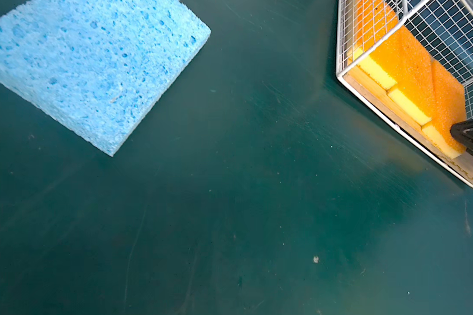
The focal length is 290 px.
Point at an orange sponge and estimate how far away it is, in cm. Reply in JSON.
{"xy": [448, 90], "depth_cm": 38.9}
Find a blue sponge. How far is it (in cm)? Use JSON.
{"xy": [94, 47], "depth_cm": 16.4}
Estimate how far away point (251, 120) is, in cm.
23.1
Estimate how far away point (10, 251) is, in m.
0.132
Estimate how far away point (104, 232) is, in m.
0.154
